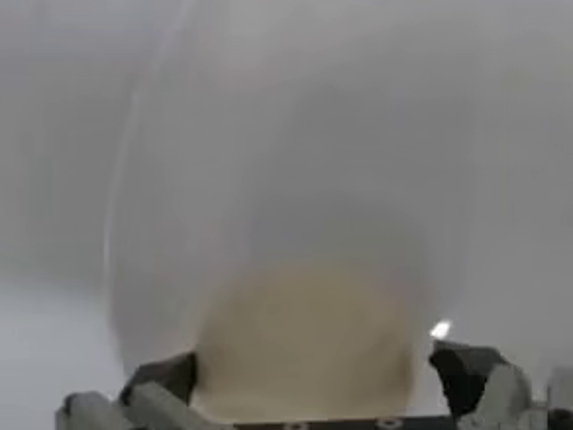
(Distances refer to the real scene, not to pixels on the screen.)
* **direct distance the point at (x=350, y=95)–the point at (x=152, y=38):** 3.1 in
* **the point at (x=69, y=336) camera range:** 9.9 in
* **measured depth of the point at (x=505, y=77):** 9.6 in
